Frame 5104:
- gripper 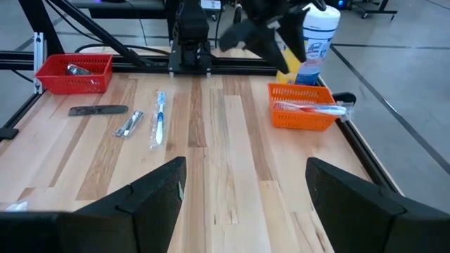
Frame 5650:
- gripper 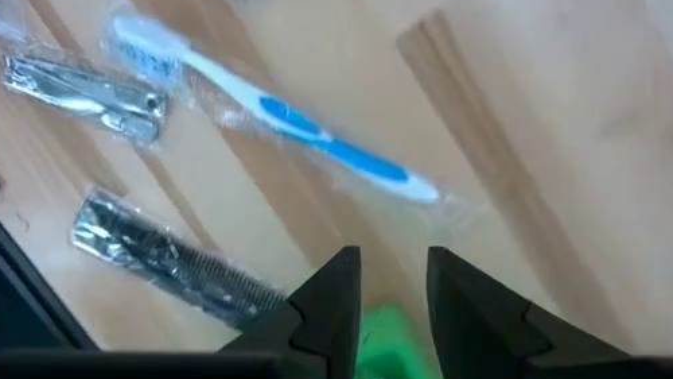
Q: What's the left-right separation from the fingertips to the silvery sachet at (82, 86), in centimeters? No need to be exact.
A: left by 14 centimeters
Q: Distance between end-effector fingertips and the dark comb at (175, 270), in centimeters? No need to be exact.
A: around 16 centimeters
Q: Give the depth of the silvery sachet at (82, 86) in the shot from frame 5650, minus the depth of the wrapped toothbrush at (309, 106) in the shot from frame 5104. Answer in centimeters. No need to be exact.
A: -31 centimeters
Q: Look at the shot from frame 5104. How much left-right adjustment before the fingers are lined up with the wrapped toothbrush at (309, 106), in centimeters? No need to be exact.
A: right by 18 centimeters
